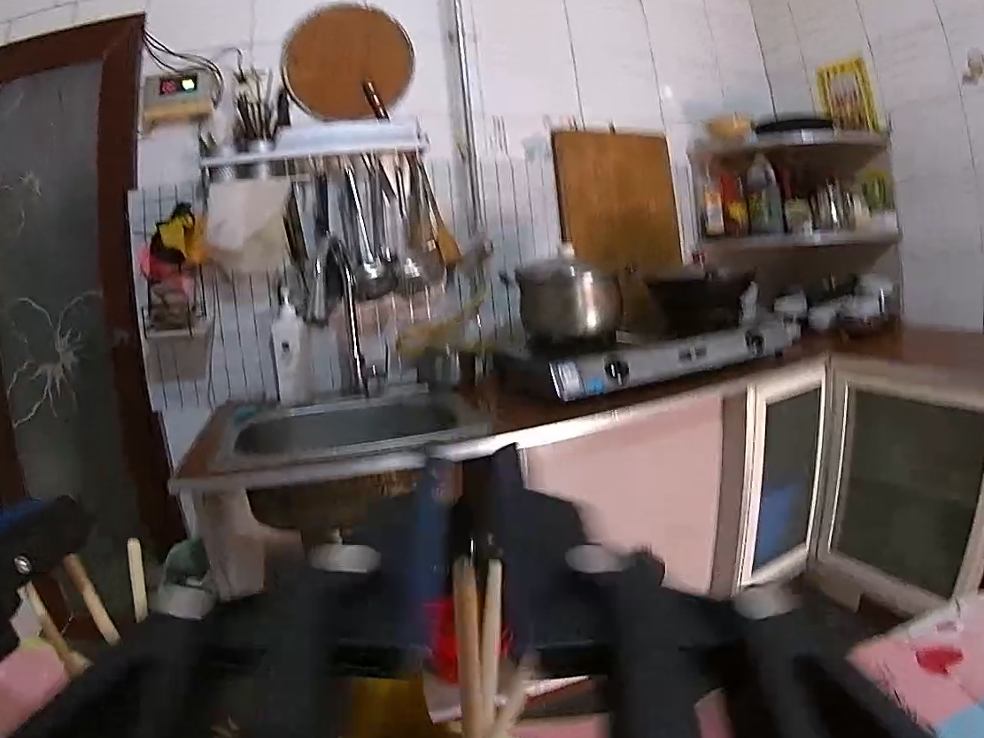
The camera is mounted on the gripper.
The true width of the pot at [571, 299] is 23 cm.
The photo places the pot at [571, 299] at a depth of 119 cm.
